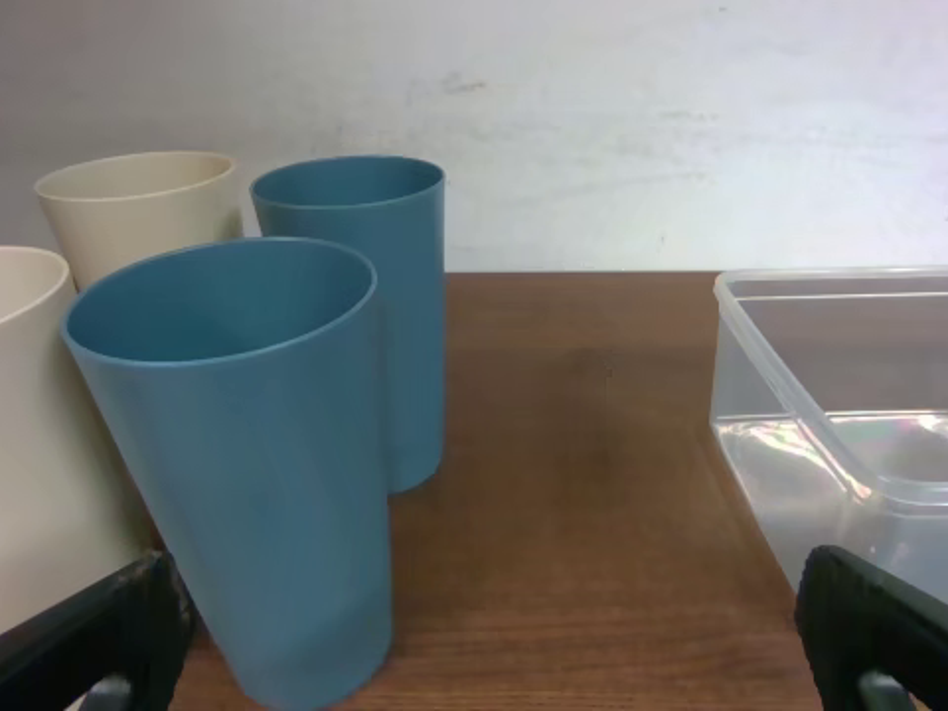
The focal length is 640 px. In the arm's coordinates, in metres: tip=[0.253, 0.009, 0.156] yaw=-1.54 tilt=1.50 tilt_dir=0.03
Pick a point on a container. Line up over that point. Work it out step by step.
Container: pixel (921, 386)
Going straight down, the gripper lands: below the picture
Offset right in the picture ≈ 0.267 m
Offset up in the picture ≈ 0.277 m
Picture right, in the arm's axes = (cos(yaw), sin(yaw)) = (cos(-1.54), sin(-1.54)) = (0.031, -1.000)
Picture up, in the arm's axes = (-sin(yaw), cos(yaw)) = (1.000, 0.031)
Move = offset right · picture right + offset up · picture up = 0.267 · (0.031, -1.000) + 0.277 · (1.000, 0.031) = (0.285, -0.258) m
New position = tip + move = (0.253, 0.009) + (0.285, -0.258) = (0.538, -0.249) m
Length of the move = √(0.285² + (-0.258)²) = 0.384 m
Lined up before moving (within 0.02 m)? 0.384 ≥ 0.02, so no
